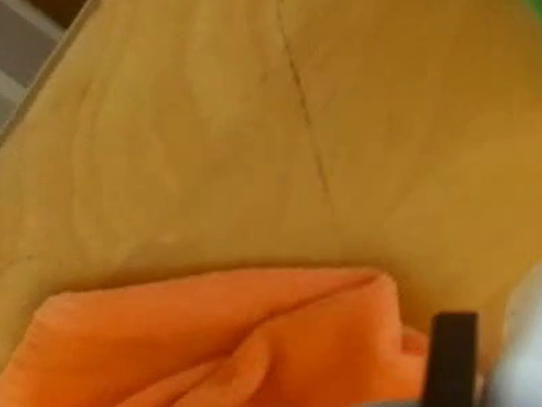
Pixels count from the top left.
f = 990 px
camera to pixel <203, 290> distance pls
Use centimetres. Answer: 44.7 cm
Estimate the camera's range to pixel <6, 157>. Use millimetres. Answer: 448 mm
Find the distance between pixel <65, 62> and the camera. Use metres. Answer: 0.429 m
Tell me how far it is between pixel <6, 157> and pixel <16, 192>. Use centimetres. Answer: 1.6 cm
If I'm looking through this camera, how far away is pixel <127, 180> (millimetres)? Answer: 445 mm
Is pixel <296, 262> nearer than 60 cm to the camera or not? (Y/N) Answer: Y
